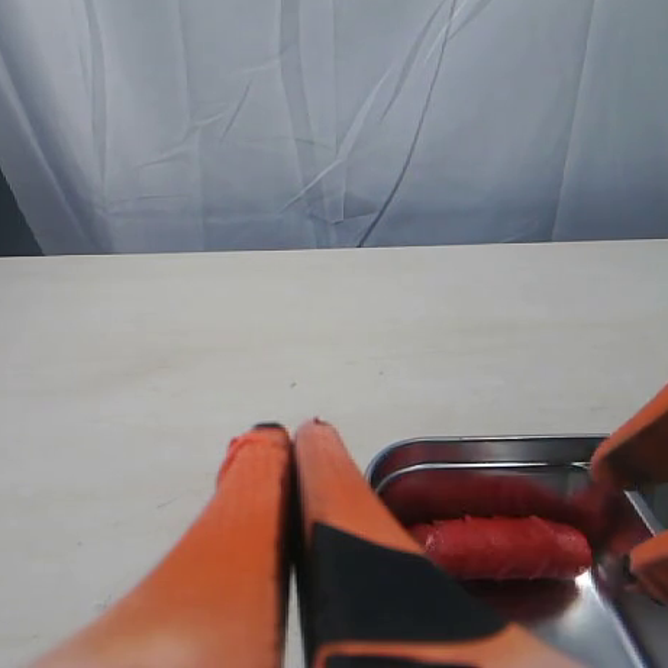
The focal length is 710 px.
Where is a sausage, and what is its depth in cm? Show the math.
Location: (499, 548)
Edges: (501, 518), (501, 578)
Apparent size = 578 − 518 = 60 px
Physical size ≈ 2.8 cm
Distance from the camera = focal length × physical size / apparent size = 710 × 2.8 / 60 = 33.1 cm
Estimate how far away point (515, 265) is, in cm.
67.3
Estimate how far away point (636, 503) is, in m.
0.327
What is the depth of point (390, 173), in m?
0.770
